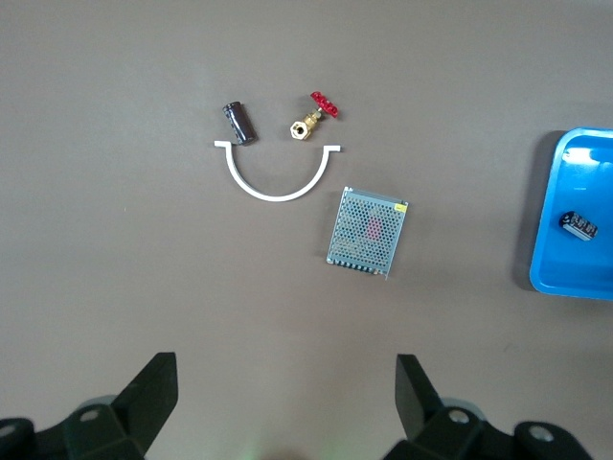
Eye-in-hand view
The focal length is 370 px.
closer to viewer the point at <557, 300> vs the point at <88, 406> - the point at <88, 406>
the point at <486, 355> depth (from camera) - 656 mm
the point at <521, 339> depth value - 649 mm
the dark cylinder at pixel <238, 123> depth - 571 mm
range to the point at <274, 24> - 569 mm
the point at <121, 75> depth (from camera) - 590 mm
